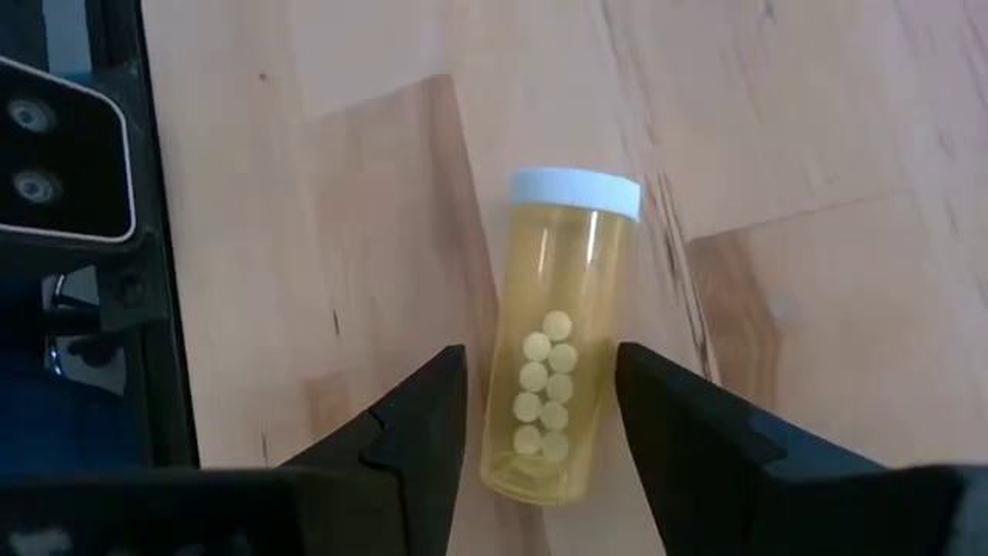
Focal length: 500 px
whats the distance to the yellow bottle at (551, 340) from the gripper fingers It measures 0.005 metres.
